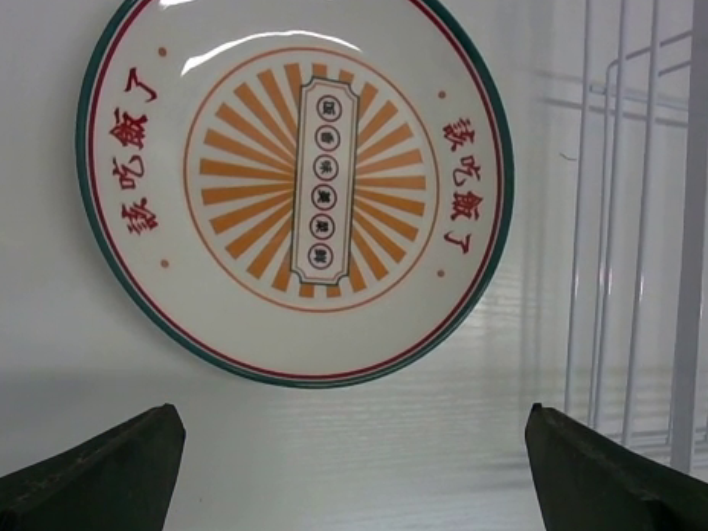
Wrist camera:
How far does the white plate at <296, 174> sit from the gripper fingertips?
A. 167 mm
B. 108 mm
-> A. 167 mm
